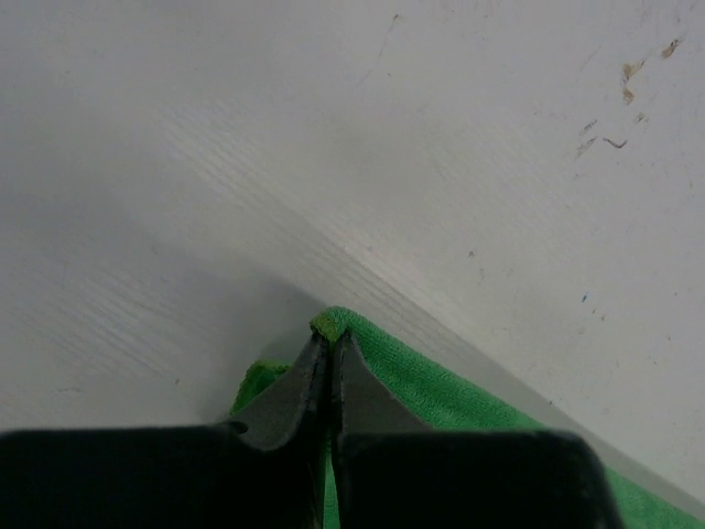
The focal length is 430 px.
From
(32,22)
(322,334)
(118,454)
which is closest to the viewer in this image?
(118,454)

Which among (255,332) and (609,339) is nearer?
(255,332)

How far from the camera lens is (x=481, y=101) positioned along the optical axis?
22.3 cm

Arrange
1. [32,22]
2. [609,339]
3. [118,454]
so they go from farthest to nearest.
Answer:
1. [609,339]
2. [32,22]
3. [118,454]

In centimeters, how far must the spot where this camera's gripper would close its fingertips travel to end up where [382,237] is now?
8.0

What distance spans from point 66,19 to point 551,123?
0.235 m

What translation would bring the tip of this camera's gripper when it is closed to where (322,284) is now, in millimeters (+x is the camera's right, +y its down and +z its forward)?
(-10, -16, 61)

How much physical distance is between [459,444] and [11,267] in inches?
8.35

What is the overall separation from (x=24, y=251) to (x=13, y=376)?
0.175ft

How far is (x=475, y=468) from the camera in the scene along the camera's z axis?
32mm

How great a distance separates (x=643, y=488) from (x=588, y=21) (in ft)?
0.923

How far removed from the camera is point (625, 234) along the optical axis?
250 mm

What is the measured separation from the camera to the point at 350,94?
0.678 ft

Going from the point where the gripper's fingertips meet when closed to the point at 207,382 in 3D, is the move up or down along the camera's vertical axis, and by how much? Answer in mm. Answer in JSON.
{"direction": "down", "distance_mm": 29}

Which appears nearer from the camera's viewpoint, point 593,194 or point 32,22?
point 32,22

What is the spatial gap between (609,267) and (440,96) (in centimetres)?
14.0

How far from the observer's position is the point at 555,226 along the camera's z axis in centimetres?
23.8

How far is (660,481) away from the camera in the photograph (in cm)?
26.9

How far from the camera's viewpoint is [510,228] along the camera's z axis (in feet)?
0.761

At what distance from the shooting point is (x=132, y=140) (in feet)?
0.609

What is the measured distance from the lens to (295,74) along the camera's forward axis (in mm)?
200

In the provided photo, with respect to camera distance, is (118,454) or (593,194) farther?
(593,194)

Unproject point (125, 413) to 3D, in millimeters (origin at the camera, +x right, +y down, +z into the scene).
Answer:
(-106, 66, 192)

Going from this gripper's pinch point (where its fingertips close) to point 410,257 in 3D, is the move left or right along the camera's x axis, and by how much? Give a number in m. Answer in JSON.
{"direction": "right", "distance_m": 0.034}

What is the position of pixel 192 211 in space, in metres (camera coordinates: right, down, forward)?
(-0.076, -0.026, 0.193)

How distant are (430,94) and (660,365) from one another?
0.710 feet

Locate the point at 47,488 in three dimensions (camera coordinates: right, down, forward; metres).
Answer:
(-0.022, 0.016, 0.030)
